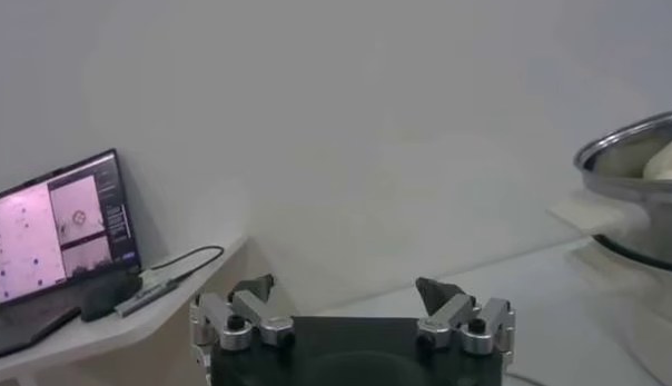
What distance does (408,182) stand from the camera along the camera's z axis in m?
0.678

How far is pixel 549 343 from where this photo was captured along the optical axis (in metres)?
0.446

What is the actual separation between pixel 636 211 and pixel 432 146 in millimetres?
389

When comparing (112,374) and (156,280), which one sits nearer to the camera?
(156,280)

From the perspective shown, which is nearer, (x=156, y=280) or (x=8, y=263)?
(x=156, y=280)

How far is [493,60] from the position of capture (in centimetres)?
61.9

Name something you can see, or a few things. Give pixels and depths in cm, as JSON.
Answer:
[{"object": "laptop", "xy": [59, 227], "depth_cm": 76.6}]

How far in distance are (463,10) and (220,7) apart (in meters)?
0.434

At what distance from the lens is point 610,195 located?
12.54 inches

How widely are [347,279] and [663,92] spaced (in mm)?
619

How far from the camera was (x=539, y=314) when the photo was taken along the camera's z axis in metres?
0.501

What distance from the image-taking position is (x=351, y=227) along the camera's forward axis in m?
0.709

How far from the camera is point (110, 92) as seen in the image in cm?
73.6

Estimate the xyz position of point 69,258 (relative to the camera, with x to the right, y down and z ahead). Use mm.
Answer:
(-559, 138, 755)

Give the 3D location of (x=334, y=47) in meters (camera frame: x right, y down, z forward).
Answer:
(-0.003, -0.261, 0.655)

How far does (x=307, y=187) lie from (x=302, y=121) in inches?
4.92

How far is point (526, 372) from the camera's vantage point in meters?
0.419

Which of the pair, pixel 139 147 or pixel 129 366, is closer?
pixel 139 147
